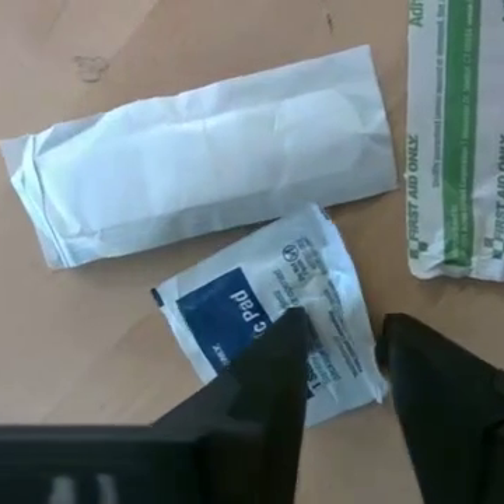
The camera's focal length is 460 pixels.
A grasp on the plain white wrapper requires a jaw opening of about 1.3 in.
The camera is separated from the plain white wrapper by 4.1 in.
